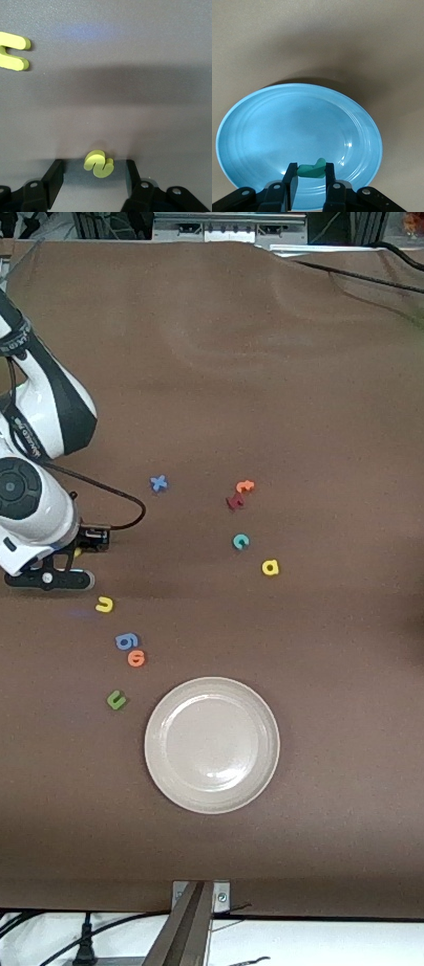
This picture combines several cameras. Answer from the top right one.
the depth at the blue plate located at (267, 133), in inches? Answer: 8.3 in
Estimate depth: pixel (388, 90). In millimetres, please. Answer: 195 mm
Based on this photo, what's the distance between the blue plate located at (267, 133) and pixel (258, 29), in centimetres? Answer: 11.7 cm
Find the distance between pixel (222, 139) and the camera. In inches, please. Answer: 7.6 in
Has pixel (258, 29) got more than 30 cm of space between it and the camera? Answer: Nope
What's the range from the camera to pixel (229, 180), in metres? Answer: 0.253 m
